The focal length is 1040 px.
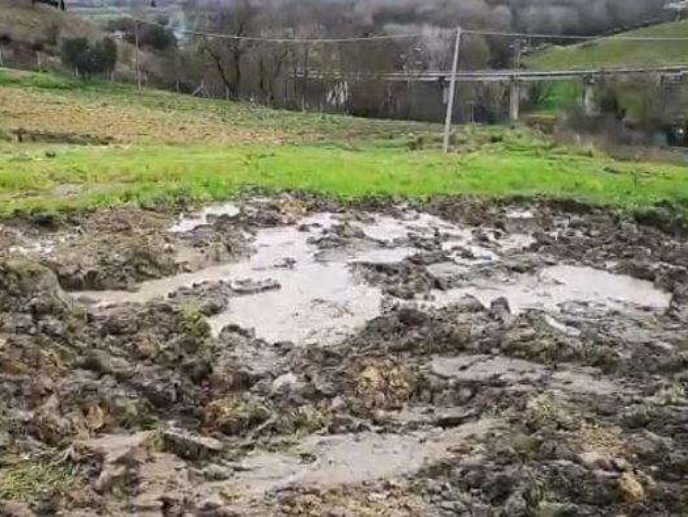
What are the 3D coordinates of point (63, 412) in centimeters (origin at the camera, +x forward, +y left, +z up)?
(803, 219, -120)

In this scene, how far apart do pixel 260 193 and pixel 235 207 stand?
1.38 m

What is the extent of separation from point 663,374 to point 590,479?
3.03 meters

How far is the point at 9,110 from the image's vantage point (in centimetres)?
3248

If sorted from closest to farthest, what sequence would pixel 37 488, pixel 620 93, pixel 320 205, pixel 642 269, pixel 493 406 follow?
pixel 37 488 → pixel 493 406 → pixel 642 269 → pixel 320 205 → pixel 620 93

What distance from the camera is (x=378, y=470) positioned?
24.7ft

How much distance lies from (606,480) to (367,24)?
52.8 m

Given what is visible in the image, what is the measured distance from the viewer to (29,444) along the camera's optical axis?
7.44m

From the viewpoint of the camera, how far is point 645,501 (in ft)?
22.6

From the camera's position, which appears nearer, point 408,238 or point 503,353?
point 503,353

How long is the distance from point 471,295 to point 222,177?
29.4ft

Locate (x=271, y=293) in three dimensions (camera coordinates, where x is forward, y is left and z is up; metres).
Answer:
(12.90, 0.90, -0.43)

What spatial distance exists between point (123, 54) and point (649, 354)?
42.1m

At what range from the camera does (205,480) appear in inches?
280

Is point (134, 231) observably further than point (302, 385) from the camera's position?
Yes

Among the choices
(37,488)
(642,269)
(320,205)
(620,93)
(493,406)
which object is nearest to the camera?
(37,488)

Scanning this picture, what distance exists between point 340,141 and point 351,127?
473cm

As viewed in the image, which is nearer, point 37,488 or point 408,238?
point 37,488

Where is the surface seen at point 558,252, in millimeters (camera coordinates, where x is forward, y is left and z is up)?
(15939, -3270, 90)

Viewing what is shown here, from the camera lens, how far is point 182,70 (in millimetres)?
47498

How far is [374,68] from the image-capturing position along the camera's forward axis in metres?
46.7

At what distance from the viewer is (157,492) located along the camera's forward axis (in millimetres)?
6779

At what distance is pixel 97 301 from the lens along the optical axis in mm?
12082
